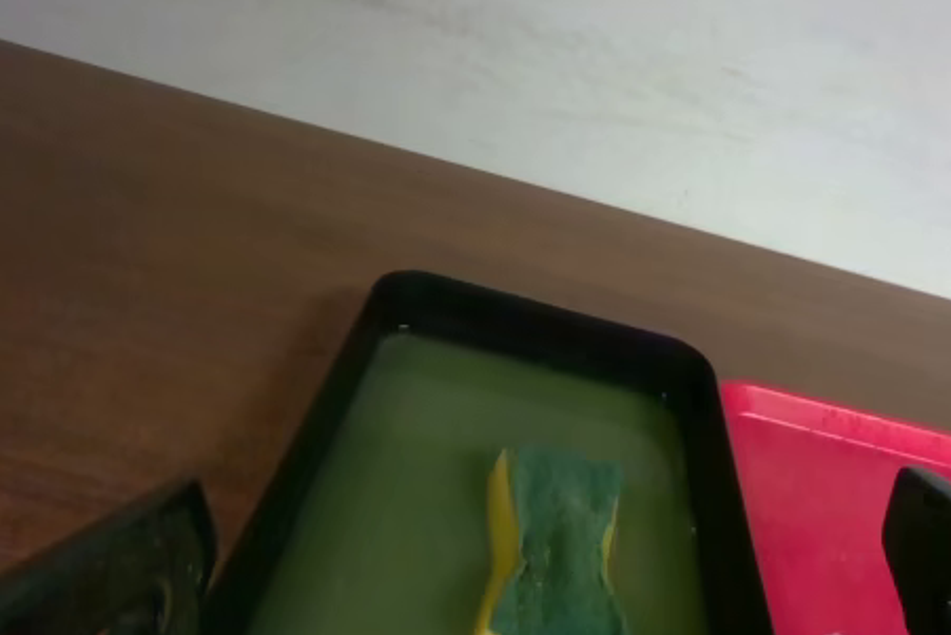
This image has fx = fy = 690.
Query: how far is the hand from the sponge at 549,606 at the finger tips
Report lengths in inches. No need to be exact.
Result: About 7 inches straight-line.
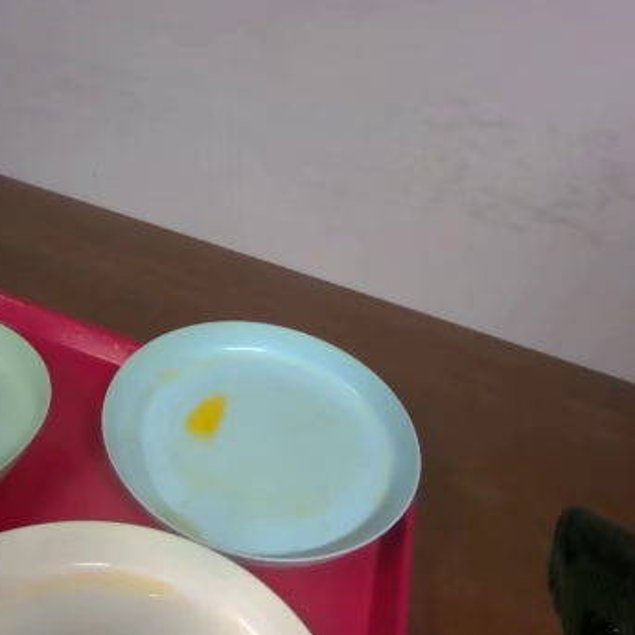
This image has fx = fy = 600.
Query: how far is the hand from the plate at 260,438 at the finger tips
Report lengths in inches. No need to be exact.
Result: About 11 inches straight-line.
